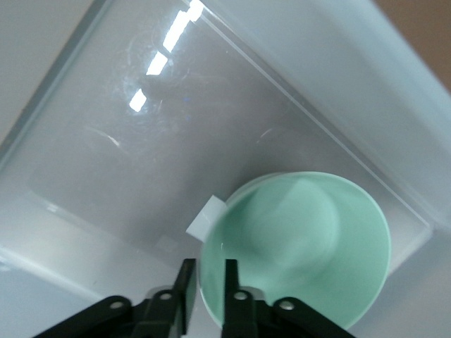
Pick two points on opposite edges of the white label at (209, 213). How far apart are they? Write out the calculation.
Physical span ≈ 3.7 cm
Edge pixels: (194, 237), (219, 198)
Span in the image = √((219 − 194)² + (237 − 198)²) = 46 px
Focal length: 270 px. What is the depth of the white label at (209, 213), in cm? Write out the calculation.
Depth = focal length × physical span / span in the image = 270 × 3.7 / 46 = 21.7 cm
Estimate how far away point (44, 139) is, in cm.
17.6
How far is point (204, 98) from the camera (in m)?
0.179
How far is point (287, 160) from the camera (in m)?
0.199
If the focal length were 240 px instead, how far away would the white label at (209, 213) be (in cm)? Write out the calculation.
Depth = focal length × physical span / span in the image = 240 × 3.7 / 46 = 19.3 cm
